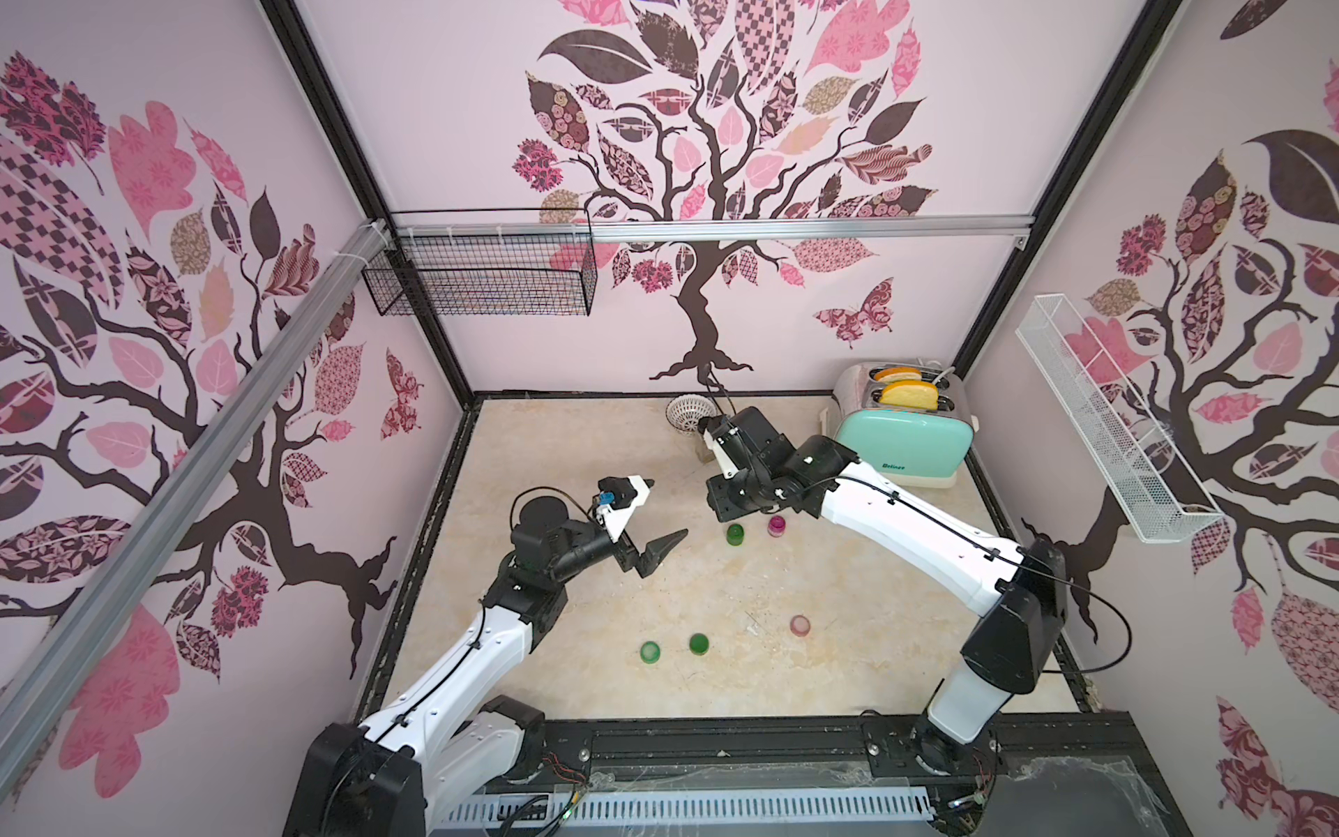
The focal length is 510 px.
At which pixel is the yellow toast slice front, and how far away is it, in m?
(917, 395), 0.953 m
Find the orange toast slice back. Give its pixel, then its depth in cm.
(892, 374), 98.7 cm
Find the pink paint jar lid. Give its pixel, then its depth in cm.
(800, 626), 87.7 cm
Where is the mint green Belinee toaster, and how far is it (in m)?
(909, 423), 0.970 m
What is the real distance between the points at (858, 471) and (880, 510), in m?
0.05
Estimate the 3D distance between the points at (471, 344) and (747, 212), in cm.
76.6
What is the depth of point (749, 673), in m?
0.83
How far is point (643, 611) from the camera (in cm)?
89.8
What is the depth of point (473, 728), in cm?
60.6
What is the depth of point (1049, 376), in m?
0.87
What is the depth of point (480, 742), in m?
0.58
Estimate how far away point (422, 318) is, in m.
1.06
